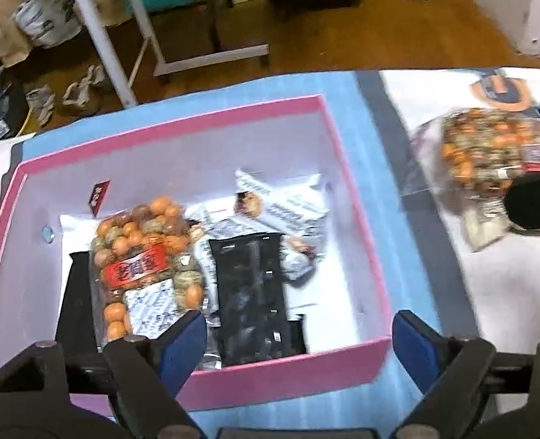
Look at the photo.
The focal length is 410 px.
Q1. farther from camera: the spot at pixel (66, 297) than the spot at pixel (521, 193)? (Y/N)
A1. Y

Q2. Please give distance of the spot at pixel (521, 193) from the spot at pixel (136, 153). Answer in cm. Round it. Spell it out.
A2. Thirty centimetres

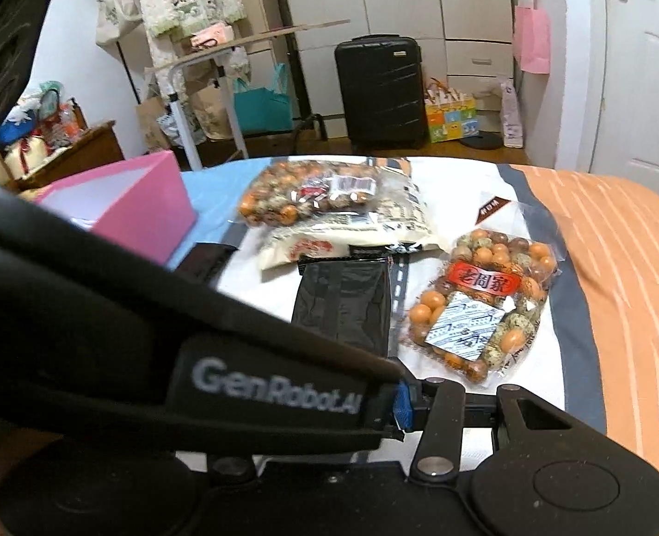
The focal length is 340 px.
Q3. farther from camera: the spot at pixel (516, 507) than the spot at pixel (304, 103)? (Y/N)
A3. N

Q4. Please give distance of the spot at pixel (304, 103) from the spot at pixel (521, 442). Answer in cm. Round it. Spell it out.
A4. One hundred eighty-two centimetres

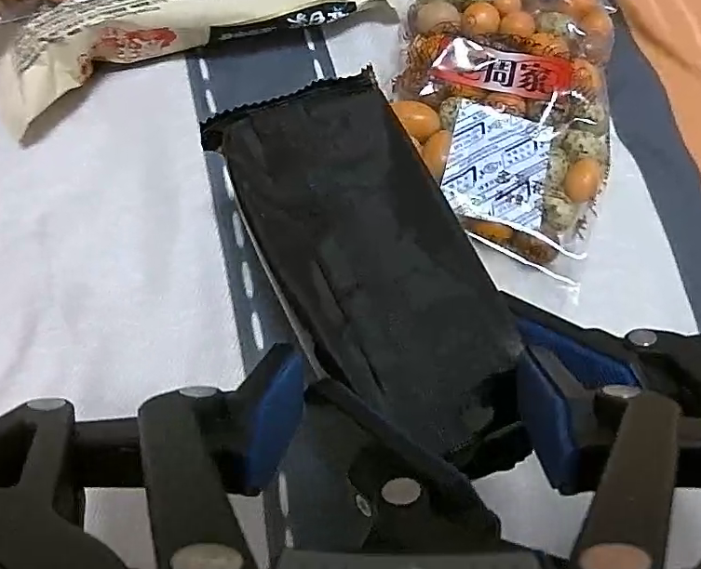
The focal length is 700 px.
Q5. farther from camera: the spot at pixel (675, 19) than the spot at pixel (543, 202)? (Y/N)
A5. Y

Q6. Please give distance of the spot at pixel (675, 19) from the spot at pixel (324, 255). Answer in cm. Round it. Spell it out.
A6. Twenty-seven centimetres

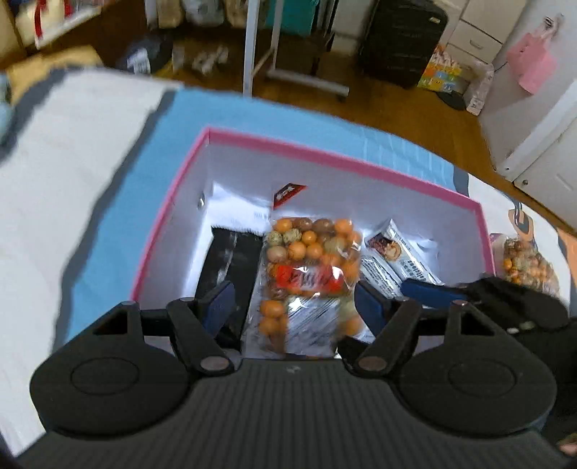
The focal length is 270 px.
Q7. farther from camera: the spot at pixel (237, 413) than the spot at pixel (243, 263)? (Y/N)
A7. N

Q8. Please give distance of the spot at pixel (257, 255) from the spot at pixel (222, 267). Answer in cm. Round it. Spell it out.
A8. Three centimetres

